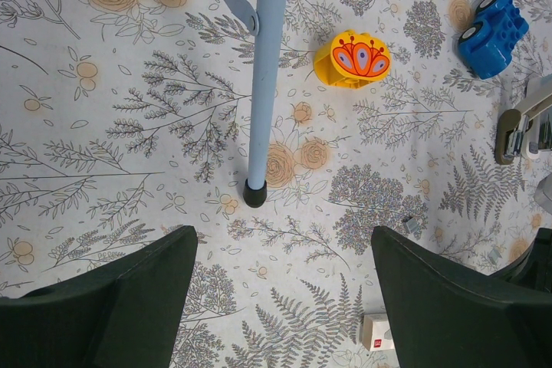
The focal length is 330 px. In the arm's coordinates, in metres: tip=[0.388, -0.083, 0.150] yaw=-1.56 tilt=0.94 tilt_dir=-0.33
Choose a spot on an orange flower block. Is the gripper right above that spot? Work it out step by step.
Orange flower block: at (353, 59)
Going straight down, the gripper lands at: (220, 208)
Gap right in the picture: about 0.107 m
Gap up in the picture: about 0.128 m
Picture right, in the arm's axes = (cos(yaw), sin(yaw)) = (cos(-1.56), sin(-1.56)) = (0.011, -1.000)
Picture up, in the arm's axes = (-sin(yaw), cos(yaw)) = (1.000, 0.011)
Move = gap right * picture right + gap up * picture up = 0.107 * (0.011, -1.000) + 0.128 * (1.000, 0.011) = (0.129, -0.106) m
New position = tip + move = (0.388, -0.083) + (0.129, -0.106) = (0.517, -0.189) m
Length of the move = sqrt(0.129^2 + (-0.106)^2) = 0.167 m
Lined up (within 0.02 m)? 0.167 >= 0.02, so no
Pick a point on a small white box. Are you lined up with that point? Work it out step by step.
Small white box: at (376, 330)
Going straight down, the gripper lands at: (220, 208)
Gap right in the picture: about 0.151 m
Gap up in the picture: about -0.125 m
Picture right, in the arm's axes = (cos(yaw), sin(yaw)) = (cos(-1.56), sin(-1.56)) = (0.011, -1.000)
Picture up, in the arm's axes = (-sin(yaw), cos(yaw)) = (1.000, 0.011)
Move = gap right * picture right + gap up * picture up = 0.151 * (0.011, -1.000) + (-0.125) * (1.000, 0.011) = (-0.123, -0.152) m
New position = tip + move = (0.388, -0.083) + (-0.123, -0.152) = (0.265, -0.235) m
Length of the move = sqrt((-0.123)^2 + (-0.152)^2) = 0.196 m
Lined up (within 0.02 m)? 0.196 >= 0.02, so no
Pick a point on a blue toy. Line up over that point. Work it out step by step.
Blue toy: at (500, 27)
Going straight down, the gripper lands at: (220, 208)
Gap right in the picture: about 0.294 m
Gap up in the picture: about 0.190 m
Picture right, in the arm's axes = (cos(yaw), sin(yaw)) = (cos(-1.56), sin(-1.56)) = (0.011, -1.000)
Picture up, in the arm's axes = (-sin(yaw), cos(yaw)) = (1.000, 0.011)
Move = gap right * picture right + gap up * picture up = 0.294 * (0.011, -1.000) + 0.190 * (1.000, 0.011) = (0.193, -0.292) m
New position = tip + move = (0.388, -0.083) + (0.193, -0.292) = (0.581, -0.375) m
Length of the move = sqrt(0.193^2 + (-0.292)^2) = 0.350 m
Lined up before the move (within 0.02 m)? 0.350 >= 0.02, so no
